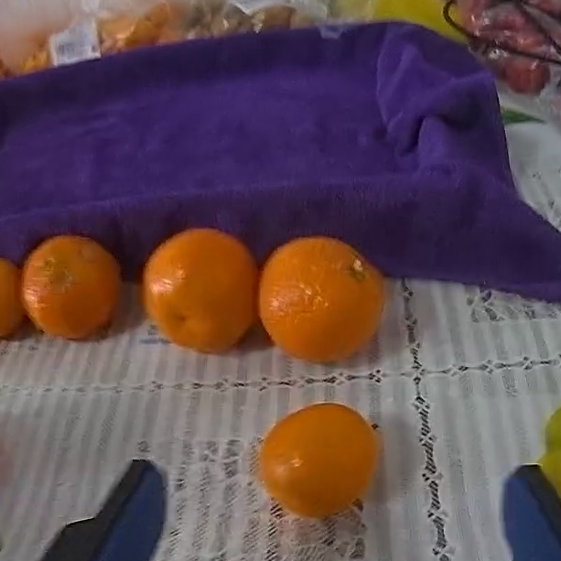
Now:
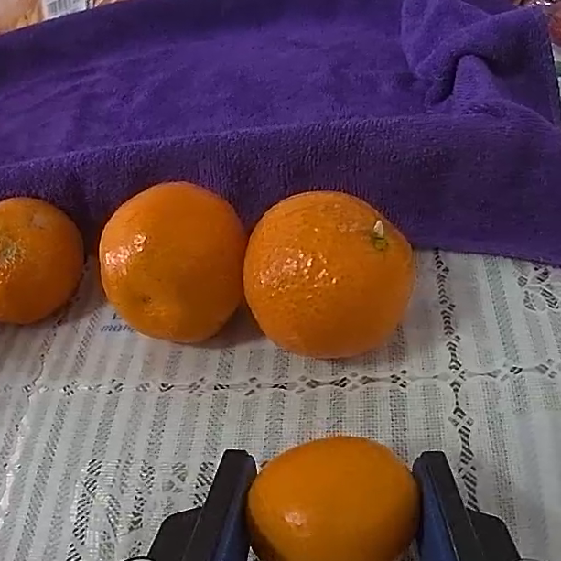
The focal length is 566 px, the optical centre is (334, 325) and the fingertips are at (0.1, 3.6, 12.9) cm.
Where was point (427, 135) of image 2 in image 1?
[394, 190]
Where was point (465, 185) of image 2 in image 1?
[424, 226]
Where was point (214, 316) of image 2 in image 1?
[235, 330]
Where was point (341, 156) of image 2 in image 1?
[329, 206]
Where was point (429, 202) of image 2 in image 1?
[397, 240]
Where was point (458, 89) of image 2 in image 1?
[421, 145]
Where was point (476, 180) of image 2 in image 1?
[433, 222]
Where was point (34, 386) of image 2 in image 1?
[87, 387]
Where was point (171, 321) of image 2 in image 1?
[203, 335]
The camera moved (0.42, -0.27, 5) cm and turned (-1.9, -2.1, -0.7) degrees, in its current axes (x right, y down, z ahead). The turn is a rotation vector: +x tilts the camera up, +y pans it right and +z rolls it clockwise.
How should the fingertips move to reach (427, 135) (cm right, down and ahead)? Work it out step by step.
In image 1: (394, 190)
Lens distortion: too large to triangulate
Depth ≈ 15.5 cm
Right of the camera ≈ 2.7 cm
Down from the camera ≈ -5.5 cm
Offset = (right, down, depth) - fingertips = (2.7, -5.5, 15.5) - (0.1, 3.6, 12.9) = (2.6, -9.1, 2.6) cm
Between the fingers? no
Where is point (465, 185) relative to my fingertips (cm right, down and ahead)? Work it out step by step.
In image 1: (424, 226)
Lens distortion: too large to triangulate
Depth ≈ 16.0 cm
Right of the camera ≈ 3.8 cm
Down from the camera ≈ -4.1 cm
Offset = (right, down, depth) - fingertips = (3.8, -4.1, 16.0) - (0.1, 3.6, 12.9) = (3.7, -7.7, 3.1) cm
Between the fingers? no
